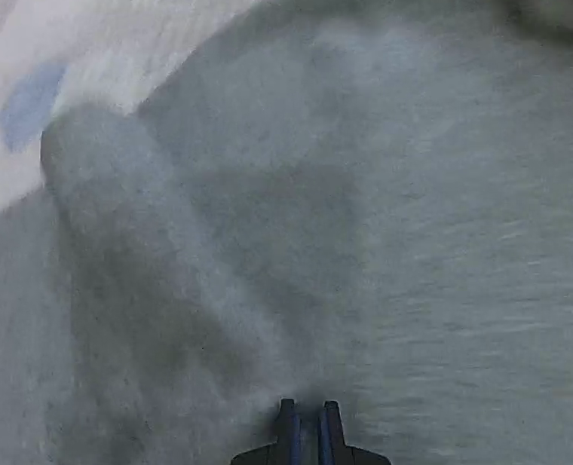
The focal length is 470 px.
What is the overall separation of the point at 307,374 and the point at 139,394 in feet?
0.163

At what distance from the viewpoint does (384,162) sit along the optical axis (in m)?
0.126

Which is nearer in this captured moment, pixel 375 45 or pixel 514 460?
pixel 514 460

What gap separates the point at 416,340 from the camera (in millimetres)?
110

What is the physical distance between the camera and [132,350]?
12.4cm

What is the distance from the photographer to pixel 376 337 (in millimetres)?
112

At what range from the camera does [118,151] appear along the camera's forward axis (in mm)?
142

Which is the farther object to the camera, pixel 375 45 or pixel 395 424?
pixel 375 45

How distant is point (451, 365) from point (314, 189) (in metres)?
0.059

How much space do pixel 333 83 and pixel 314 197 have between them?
0.127 ft

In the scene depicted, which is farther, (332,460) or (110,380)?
(110,380)

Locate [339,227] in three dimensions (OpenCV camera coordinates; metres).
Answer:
(0.014, -0.002, 0.122)

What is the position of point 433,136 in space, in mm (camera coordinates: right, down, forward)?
(42, -29, 127)

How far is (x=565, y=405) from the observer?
94mm

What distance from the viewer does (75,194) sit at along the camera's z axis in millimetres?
141

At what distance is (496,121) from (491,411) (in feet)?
0.271

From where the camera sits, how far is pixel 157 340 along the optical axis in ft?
0.401

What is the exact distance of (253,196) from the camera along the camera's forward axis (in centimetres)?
13.0

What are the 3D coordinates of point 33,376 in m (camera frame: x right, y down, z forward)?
(-0.088, 0.046, 0.134)

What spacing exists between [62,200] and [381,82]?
11.1 cm

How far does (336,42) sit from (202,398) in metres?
0.117
